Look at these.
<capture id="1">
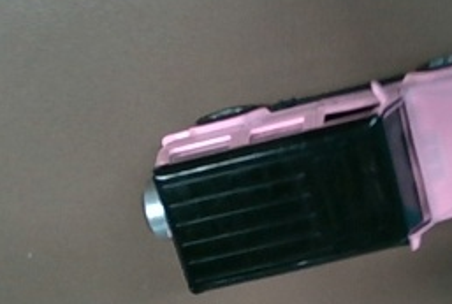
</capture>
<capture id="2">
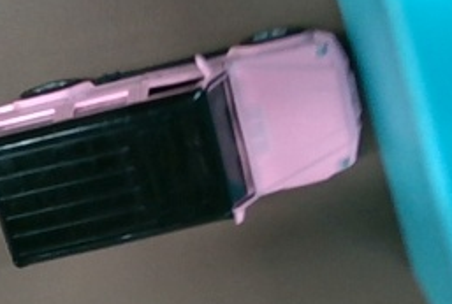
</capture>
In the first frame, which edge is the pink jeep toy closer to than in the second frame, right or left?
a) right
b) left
a)
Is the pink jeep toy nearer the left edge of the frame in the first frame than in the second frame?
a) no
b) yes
a)
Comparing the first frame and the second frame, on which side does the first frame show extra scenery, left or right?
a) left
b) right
a)
